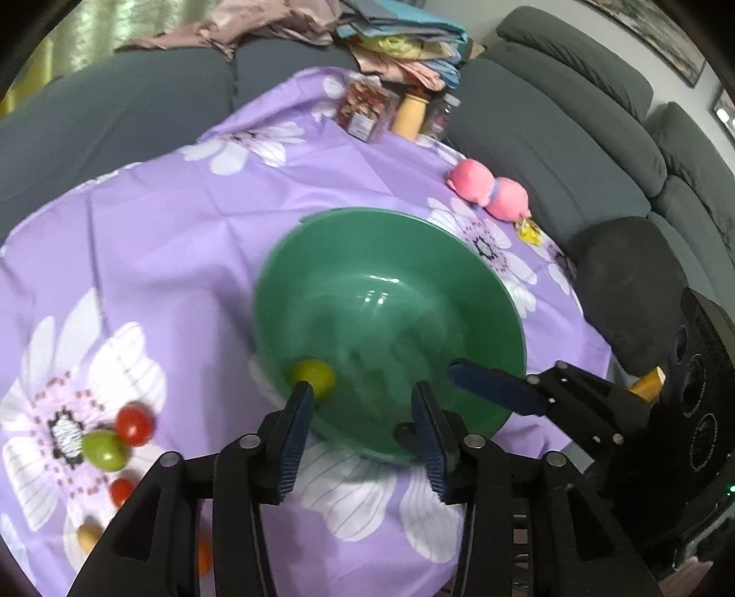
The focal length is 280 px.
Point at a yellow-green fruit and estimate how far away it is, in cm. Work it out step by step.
Location: (317, 376)
Opposite edges: (296, 364), (331, 390)
Size in the image = √((331 − 296)² + (390 − 364)²) = 44 px
Actual size ≈ 3.2 cm
Distance = focal length × actual size ÷ size in the image = 280 × 3.2 ÷ 44 = 20.4 cm
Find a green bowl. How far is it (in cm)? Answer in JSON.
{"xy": [391, 285], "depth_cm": 28.5}
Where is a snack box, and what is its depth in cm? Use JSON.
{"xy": [364, 107], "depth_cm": 43.9}
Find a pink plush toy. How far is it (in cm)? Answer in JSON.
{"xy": [489, 193], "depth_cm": 47.2}
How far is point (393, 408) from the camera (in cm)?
22.7
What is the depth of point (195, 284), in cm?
21.4
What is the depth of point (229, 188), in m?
0.30
